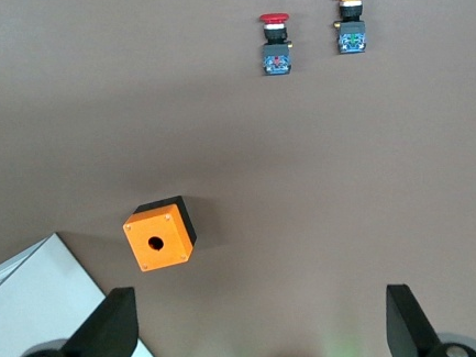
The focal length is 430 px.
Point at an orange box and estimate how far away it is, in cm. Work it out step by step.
Pixel: (161, 235)
Endpoints: (150, 204), (171, 265)
Apparent span = sqrt((171 - 150)^2 + (265 - 204)^2) = 65 px
True span ≈ 9.4 cm
Depth = focal length * true span / apparent span = 430 * 9.4 / 65 = 62.2 cm
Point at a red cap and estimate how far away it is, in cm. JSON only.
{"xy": [270, 17], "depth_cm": 54.0}
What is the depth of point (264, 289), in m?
0.682
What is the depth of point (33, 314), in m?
0.539
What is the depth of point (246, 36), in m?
0.574
